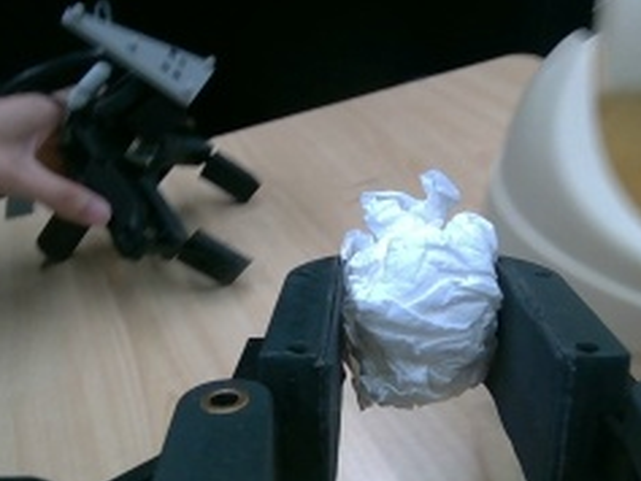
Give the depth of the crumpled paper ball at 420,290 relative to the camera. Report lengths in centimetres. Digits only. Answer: 9.1
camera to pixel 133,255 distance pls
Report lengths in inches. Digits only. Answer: 13.0
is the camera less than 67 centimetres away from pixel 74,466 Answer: yes
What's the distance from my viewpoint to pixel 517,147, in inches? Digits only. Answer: 6.6
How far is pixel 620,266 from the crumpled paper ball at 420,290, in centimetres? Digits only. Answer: 7.1
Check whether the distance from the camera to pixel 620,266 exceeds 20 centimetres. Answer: no
